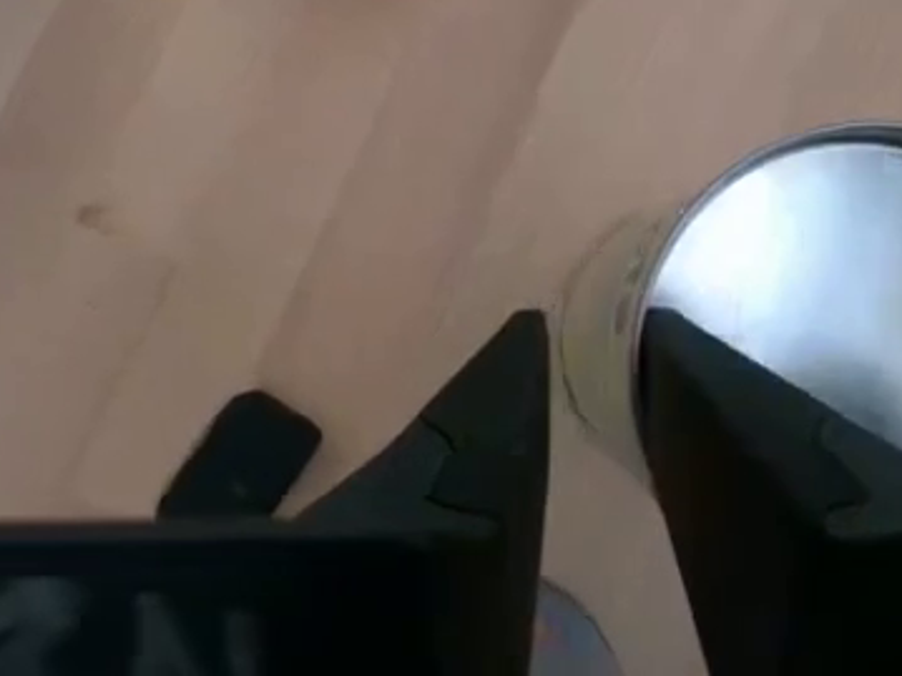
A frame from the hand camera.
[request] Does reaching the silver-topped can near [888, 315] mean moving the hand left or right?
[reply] right
